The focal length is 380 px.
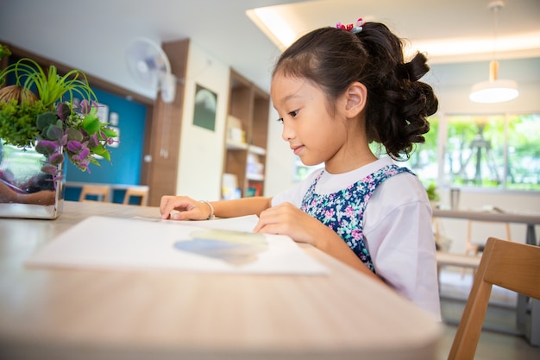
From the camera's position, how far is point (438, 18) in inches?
146

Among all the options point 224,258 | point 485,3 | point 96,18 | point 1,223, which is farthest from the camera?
point 96,18

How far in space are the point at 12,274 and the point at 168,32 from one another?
4.24 meters

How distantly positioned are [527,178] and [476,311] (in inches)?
231

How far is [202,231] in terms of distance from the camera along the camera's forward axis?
44cm

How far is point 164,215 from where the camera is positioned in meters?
0.74

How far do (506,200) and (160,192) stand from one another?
480cm

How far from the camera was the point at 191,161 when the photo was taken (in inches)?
174

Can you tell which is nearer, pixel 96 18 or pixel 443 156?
pixel 96 18

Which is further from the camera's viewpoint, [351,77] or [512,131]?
[512,131]

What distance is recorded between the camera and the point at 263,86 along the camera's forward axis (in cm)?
596

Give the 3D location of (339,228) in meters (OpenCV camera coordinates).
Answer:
(0.15, 0.11, 0.83)

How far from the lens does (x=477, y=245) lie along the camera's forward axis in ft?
12.5

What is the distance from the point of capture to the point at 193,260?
0.29m

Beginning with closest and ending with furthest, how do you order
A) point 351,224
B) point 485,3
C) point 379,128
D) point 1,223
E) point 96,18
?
point 1,223
point 351,224
point 379,128
point 485,3
point 96,18

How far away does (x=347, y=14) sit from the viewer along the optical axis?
3.76 m

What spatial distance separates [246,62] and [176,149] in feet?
5.04

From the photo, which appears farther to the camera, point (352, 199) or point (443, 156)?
point (443, 156)

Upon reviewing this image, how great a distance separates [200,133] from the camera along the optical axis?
452cm

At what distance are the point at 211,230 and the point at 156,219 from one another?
20 centimetres

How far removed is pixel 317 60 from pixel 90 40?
4.61m

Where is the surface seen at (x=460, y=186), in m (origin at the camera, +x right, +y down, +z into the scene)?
(2.89, 0.09, 5.71)

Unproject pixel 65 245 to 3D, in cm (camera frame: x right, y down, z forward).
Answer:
(-16, 5, 30)
